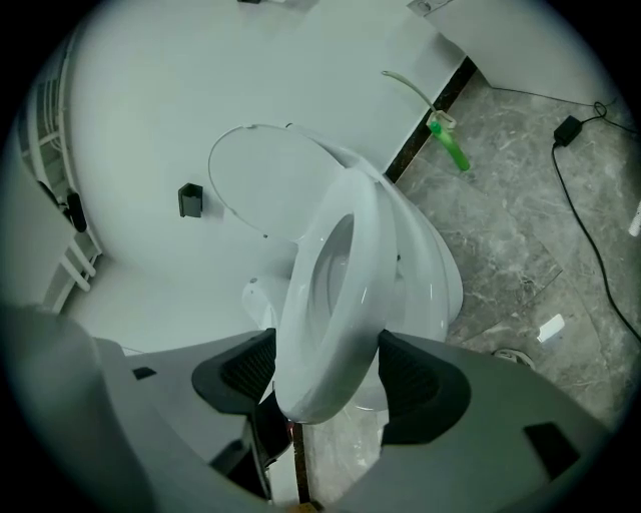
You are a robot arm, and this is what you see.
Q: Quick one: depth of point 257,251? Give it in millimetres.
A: 1087 millimetres.
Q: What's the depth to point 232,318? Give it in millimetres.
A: 1348 millimetres.
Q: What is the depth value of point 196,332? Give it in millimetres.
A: 1101 millimetres.
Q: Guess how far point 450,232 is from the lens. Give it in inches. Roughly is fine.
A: 18 inches.
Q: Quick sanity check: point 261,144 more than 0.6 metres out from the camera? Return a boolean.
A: False
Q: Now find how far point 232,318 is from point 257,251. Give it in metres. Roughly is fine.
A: 0.82 metres.
